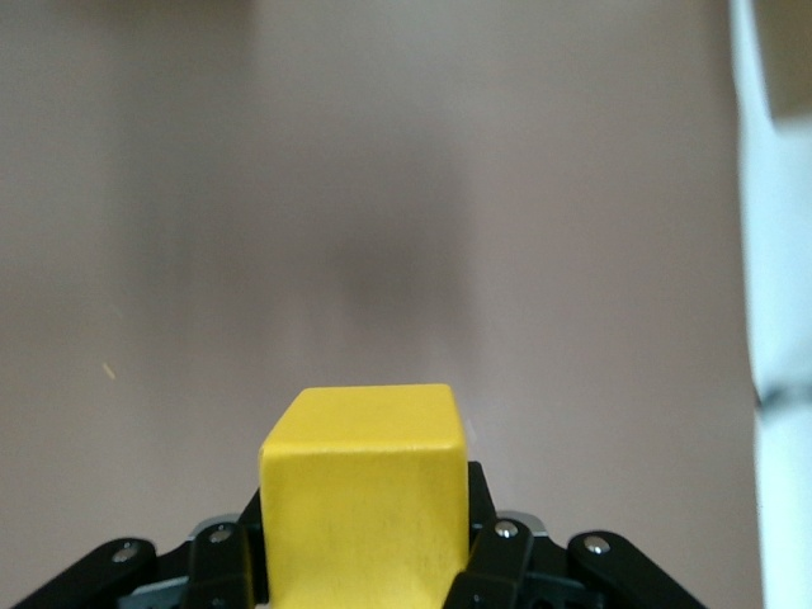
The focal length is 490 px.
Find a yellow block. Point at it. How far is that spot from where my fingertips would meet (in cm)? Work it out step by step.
Where the fingertips would meet: at (376, 485), depth ≈ 16.4 cm
Yellow block: at (364, 470), depth ≈ 11.6 cm
Ahead = object depth − fingertip depth = 11.6 − 16.4 = -4.8 cm
Right of the fingertips ≈ 0.0 cm
Down from the fingertips ≈ -2.1 cm
Straight-line distance = √(ahead² + right² + down²) = √((-4.8)² + 0.0² + (-2.1)²) = 5.2 cm
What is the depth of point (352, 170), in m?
0.371
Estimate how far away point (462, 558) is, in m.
0.115
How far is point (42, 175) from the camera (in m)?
0.371
